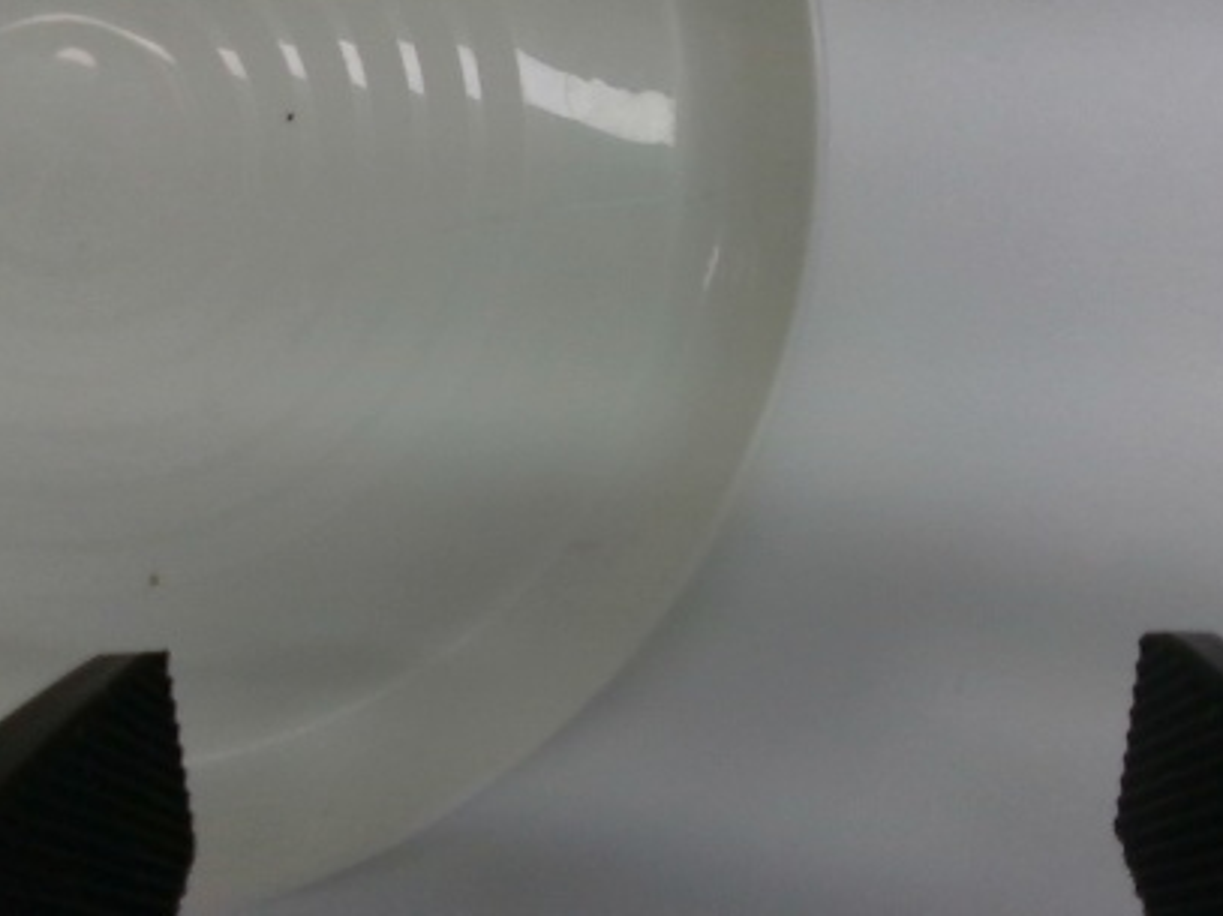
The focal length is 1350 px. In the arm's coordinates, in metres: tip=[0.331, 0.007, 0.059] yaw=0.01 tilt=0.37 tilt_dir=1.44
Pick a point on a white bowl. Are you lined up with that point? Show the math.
White bowl: pixel (232, 163)
Where the gripper would land: (637, 638)
Gap right in the picture ≈ -0.052 m
Gap up in the picture ≈ 0.061 m
Picture right, in the arm's axes = (cos(yaw), sin(yaw)) = (cos(0.01), sin(0.01)) = (1.000, 0.010)
Picture up, in the arm's axes = (-sin(yaw), cos(yaw)) = (-0.010, 1.000)
Move = gap right · picture right + gap up · picture up = -0.052 · (1.000, 0.010) + 0.061 · (-0.010, 1.000) = (-0.053, 0.060) m
New position = tip + move = (0.331, 0.007) + (-0.053, 0.060) = (0.278, 0.067) m
Distance to move = √((-0.053)² + 0.060²) = 0.080 m
Lined up (within 0.02 m)? 0.080 ≥ 0.02, so no
